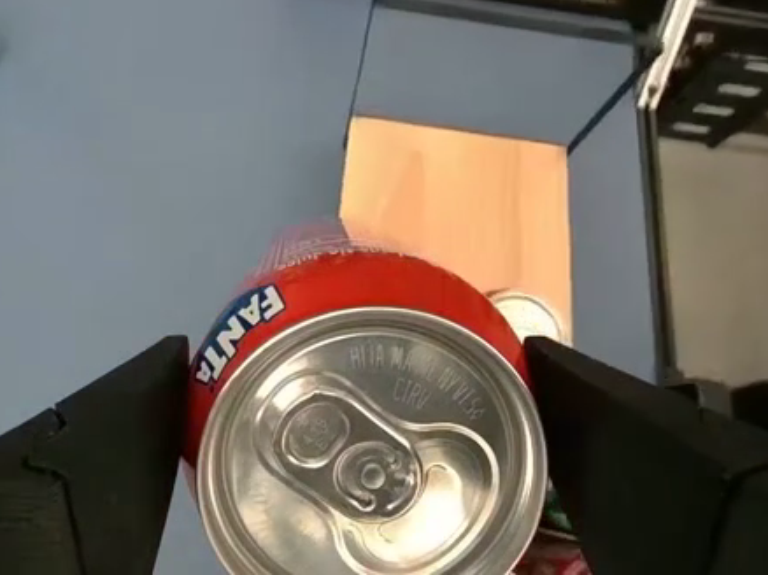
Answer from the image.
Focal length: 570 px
To point the jaws dead-on at the red strawberry soda can at (367, 442), how much should they move horizontally and vertically in the gripper's own frame? (in millimetres)
Answer:
right: 0 millimeters, down: 5 millimeters
At what distance from the camera does the red strawberry soda can at (367, 442) appear? (in millimetres)
Answer:
roughly 96 millimeters
